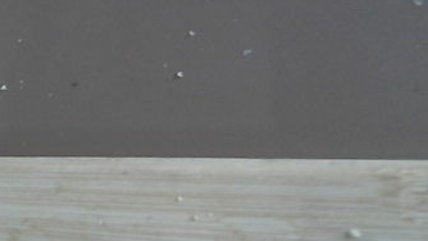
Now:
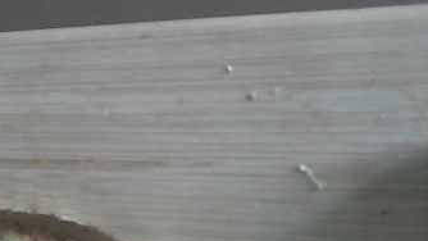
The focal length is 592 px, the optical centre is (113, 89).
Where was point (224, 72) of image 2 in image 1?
[176, 201]
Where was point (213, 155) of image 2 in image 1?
out of view
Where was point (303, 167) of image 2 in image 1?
out of view
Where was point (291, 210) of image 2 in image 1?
out of view
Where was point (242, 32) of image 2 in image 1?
[188, 175]
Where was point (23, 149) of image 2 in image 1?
out of view
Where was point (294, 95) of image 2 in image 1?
[221, 219]
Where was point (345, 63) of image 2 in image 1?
[253, 200]
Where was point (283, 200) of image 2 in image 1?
out of view
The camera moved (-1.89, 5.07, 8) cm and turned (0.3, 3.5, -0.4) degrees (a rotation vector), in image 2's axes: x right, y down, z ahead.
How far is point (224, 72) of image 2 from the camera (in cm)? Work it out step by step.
In image 1: (176, 201)
Lens distortion: small
With the camera's turn undone = (176, 201) rotated by (-0.3, -3.5, 0.4) degrees = (139, 204)
Shift in y = 204 - 72 = 132 px
Pixels from centre = 204 - 89 = 115 px
Depth = (focal length · move down - pixels from centre · move ahead) / shift = (592 · 5.07 - 115 · 8) / 132 = (3001.44 - 920) / 132 = 2081.44 / 132 = 15.8 cm
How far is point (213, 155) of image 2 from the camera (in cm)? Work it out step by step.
In image 1: out of view, so can't triangulate
Depth by eye ≈ 15.9 cm
